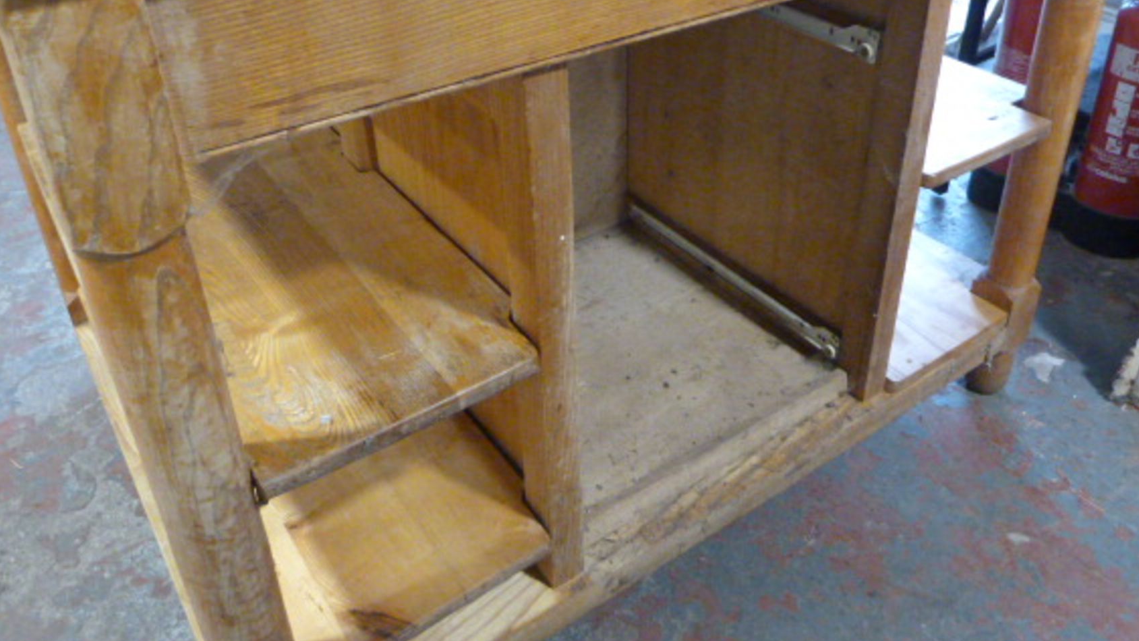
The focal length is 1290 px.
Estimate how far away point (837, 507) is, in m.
1.662
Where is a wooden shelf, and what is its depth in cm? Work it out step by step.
Pixel: (341, 311)
Endpoints: (220, 160), (431, 422)
Size in the image = √((431 - 220)² + (422 - 160)²) = 336 px
Actual size ≈ 32.0 cm
Distance = focal length · actual size / size in the image = 1290 · 32.0 / 336 = 122.9 cm
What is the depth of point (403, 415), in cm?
111.7
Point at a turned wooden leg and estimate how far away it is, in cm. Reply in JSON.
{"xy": [1048, 154], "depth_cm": 161.2}
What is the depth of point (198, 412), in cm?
101.4
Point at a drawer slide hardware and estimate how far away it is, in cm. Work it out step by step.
Pixel: (742, 286)
Endpoints: (628, 208), (838, 353)
Size in the image = √((838 - 628)² + (353 - 208)²) = 255 px
Actual size ≈ 33.9 cm
Distance = focal length · actual size / size in the image = 1290 · 33.9 / 255 = 171.5 cm
